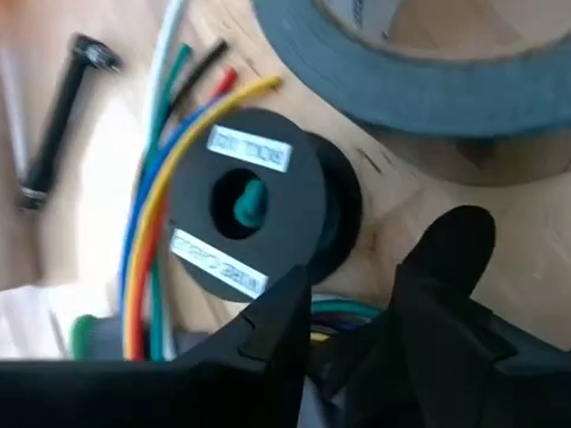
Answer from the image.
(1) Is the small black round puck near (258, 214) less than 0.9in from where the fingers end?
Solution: nope
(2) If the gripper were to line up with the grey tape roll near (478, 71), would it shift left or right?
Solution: right
